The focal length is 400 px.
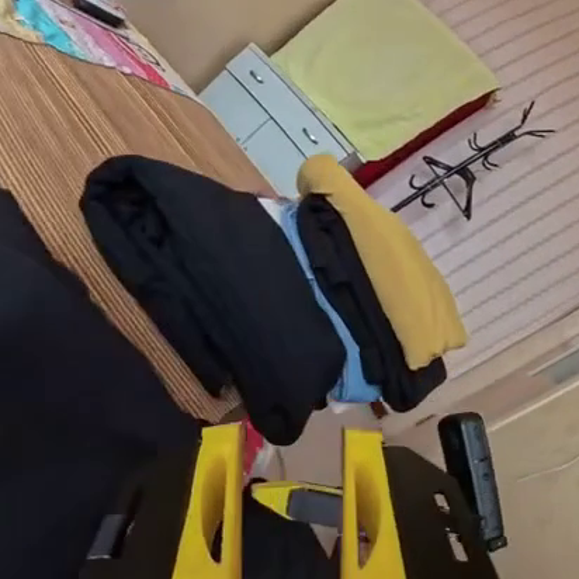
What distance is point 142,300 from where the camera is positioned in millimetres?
399

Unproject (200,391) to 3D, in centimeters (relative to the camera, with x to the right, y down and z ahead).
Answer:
(-9.1, 9.9, 38.8)

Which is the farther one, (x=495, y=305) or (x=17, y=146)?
(x=495, y=305)

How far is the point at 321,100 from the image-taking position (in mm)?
2304

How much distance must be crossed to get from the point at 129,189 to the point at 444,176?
2.26 meters

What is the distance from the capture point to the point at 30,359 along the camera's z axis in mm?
254

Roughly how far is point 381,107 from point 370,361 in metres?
2.07

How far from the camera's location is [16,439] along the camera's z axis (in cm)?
21.1

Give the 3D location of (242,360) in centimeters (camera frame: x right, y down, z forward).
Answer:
(-5.0, 7.3, 41.6)

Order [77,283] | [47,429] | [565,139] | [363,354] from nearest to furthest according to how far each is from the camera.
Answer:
[47,429], [77,283], [363,354], [565,139]

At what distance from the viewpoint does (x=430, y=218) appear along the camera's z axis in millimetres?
2508

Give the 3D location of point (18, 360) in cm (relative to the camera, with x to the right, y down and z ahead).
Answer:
(-19.2, 3.6, 24.6)

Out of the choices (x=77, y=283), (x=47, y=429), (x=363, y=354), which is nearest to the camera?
(x=47, y=429)

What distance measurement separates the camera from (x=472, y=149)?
2351 mm

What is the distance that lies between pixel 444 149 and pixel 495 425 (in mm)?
1681

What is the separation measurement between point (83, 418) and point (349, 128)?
2.32 m

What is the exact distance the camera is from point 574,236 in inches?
89.91

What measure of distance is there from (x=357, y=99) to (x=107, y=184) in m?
2.17

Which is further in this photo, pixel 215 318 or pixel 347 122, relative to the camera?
pixel 347 122

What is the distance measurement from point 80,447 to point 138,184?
0.28 metres

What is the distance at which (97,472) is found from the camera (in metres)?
0.24

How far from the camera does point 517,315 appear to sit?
2.46 m

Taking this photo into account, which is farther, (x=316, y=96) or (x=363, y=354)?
(x=316, y=96)
